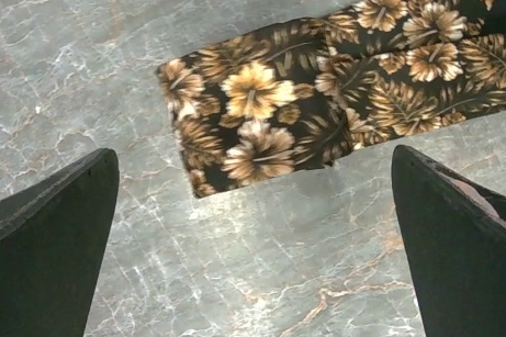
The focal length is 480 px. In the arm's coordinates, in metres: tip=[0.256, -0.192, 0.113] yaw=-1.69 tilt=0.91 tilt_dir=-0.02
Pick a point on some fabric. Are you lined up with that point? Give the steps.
Fabric: at (462, 46)
Spot straight below the gripper: (267, 147)
Offset right in the picture ≈ 0.090 m
Offset up in the picture ≈ 0.045 m
Picture right, in the arm's axes = (cos(yaw), sin(yaw)) = (cos(-1.69), sin(-1.69)) = (-0.119, -0.993)
Picture up, in the arm's axes = (-sin(yaw), cos(yaw)) = (0.993, -0.119)
Move = offset right × picture right + offset up × picture up = 0.090 × (-0.119, -0.993) + 0.045 × (0.993, -0.119) = (0.034, -0.095) m
Target = tip + move = (0.256, -0.192) + (0.034, -0.095) = (0.290, -0.287) m
Distance to move = √(0.034² + (-0.095)²) = 0.101 m
Lined up (within 0.02 m)? 0.101 ≥ 0.02, so no
